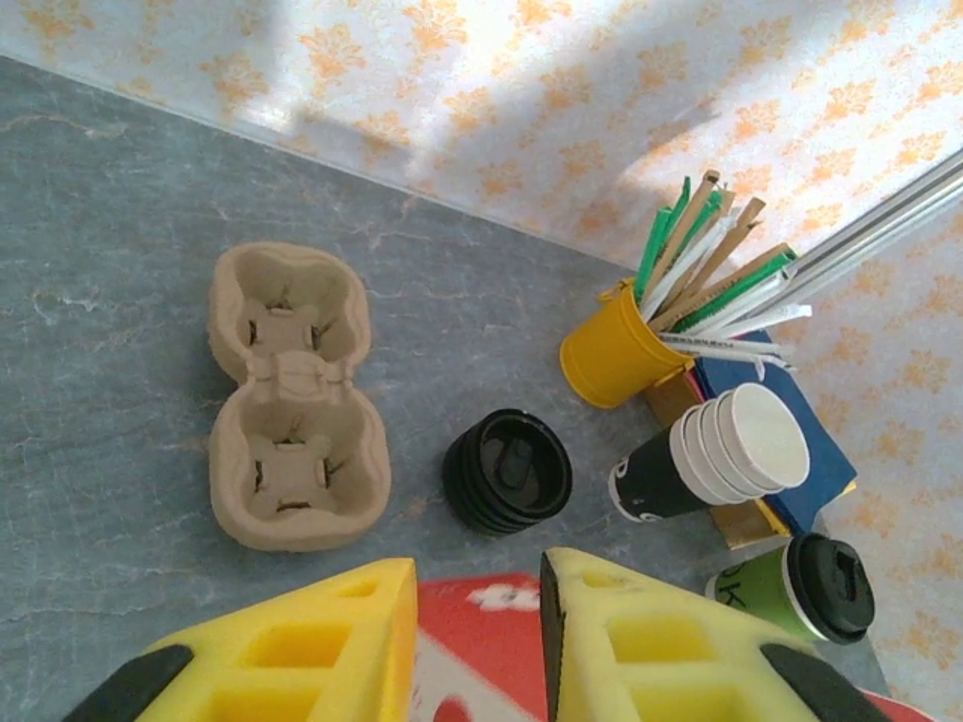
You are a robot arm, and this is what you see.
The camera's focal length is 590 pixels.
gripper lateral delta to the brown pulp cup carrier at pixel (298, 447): 12.5cm to the left.
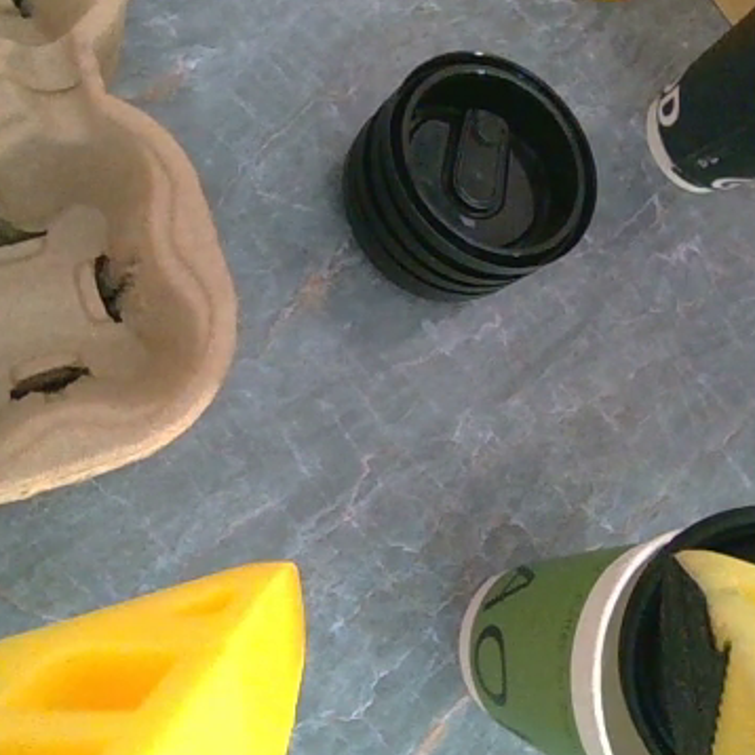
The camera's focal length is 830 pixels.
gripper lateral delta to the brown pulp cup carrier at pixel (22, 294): 14.0cm to the left.
